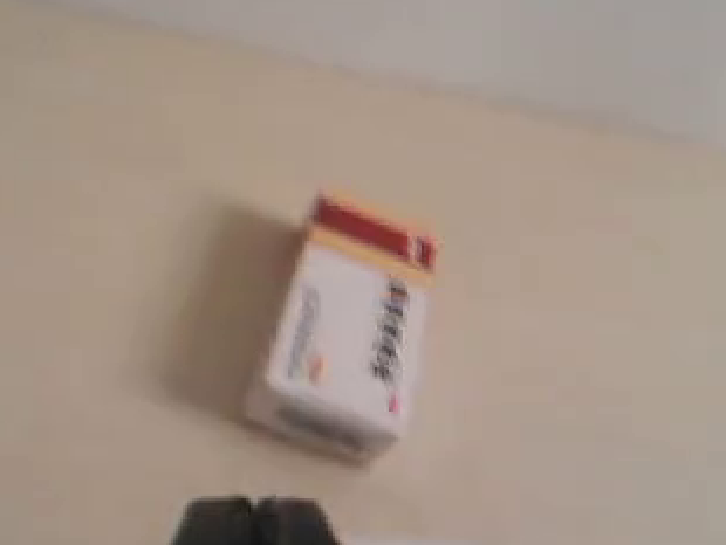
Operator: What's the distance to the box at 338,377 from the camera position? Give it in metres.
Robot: The box at 338,377 sits about 0.459 metres away.
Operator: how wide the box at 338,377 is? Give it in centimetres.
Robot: Maybe 6.1 centimetres.
